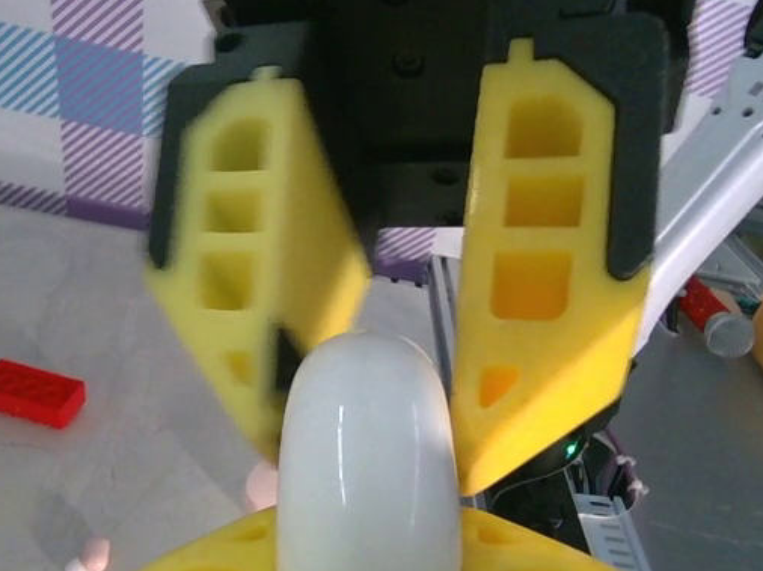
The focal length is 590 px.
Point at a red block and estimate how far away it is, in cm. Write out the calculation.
Location: (14, 389)
Opposite edges: (22, 417), (35, 369)
Span in the image = √((35 − 22)² + (417 − 369)²) = 50 px
True span ≈ 3.4 cm
Depth = focal length × true span ÷ span in the image = 590 × 3.4 ÷ 50 = 40.1 cm
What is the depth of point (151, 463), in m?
0.412
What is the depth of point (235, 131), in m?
0.100
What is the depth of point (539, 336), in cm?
8.0
